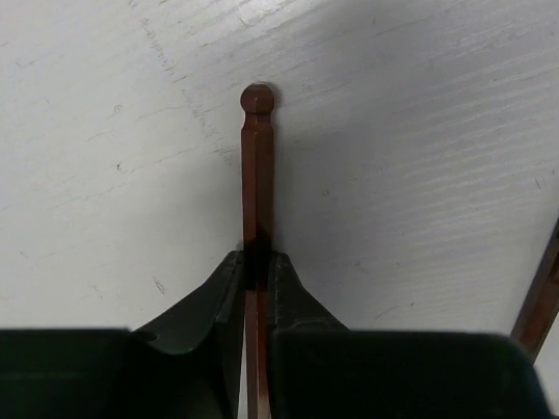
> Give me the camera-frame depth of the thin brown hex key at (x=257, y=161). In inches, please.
~5.1 in
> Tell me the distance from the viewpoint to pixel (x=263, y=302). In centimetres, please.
~15.2 cm
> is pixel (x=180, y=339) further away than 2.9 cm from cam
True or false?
true
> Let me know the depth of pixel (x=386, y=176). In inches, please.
~5.1 in
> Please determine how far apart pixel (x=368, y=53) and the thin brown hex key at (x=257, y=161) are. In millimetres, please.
~45 mm
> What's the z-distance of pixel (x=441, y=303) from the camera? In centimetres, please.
~14.7 cm
